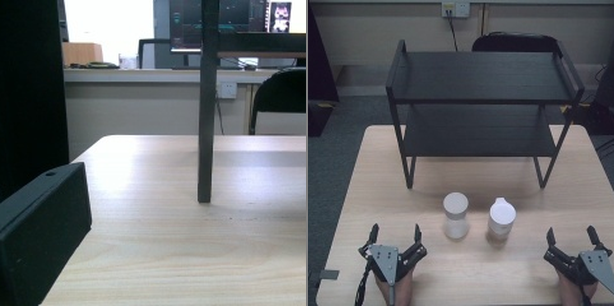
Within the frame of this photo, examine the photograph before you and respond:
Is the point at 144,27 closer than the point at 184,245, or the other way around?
the point at 184,245

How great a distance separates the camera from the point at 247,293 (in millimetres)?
144

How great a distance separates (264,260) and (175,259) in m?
0.057

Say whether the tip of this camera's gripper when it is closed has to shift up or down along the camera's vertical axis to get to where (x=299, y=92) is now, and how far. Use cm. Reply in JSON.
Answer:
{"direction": "up", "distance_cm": 22.3}

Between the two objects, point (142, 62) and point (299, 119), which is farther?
point (142, 62)

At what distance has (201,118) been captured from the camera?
223 mm

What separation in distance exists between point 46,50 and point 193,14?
3.014 feet

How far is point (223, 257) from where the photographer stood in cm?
17.6

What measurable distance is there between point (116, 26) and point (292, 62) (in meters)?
2.315

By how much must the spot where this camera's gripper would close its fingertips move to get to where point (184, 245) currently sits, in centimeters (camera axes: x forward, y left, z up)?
(8.1, 0.5, -5.7)

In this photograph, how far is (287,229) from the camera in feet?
0.662

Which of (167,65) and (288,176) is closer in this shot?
(288,176)

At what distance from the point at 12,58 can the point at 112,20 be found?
8.046ft

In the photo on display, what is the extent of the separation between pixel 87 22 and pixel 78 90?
8.126 ft

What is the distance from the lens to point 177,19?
1.710 meters

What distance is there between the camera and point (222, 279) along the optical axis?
156mm

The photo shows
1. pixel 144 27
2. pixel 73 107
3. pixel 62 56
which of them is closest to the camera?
pixel 62 56

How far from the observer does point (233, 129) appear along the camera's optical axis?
1.546 meters

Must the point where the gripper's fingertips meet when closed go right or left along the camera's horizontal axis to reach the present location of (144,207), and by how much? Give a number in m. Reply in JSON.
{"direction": "left", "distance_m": 0.033}

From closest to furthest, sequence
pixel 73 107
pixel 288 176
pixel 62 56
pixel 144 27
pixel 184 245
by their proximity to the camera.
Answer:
1. pixel 184 245
2. pixel 288 176
3. pixel 62 56
4. pixel 73 107
5. pixel 144 27

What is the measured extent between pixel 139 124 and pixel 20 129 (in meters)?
0.571

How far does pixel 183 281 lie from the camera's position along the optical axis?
0.520 ft

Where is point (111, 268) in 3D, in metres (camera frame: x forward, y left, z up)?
(0.175, 0.025, -0.071)

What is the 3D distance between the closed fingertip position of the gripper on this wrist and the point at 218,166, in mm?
255

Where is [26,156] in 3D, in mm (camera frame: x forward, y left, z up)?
(1349, 564, -15)

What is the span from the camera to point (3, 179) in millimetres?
1307

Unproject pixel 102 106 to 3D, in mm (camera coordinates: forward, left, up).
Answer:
(1577, 267, 254)
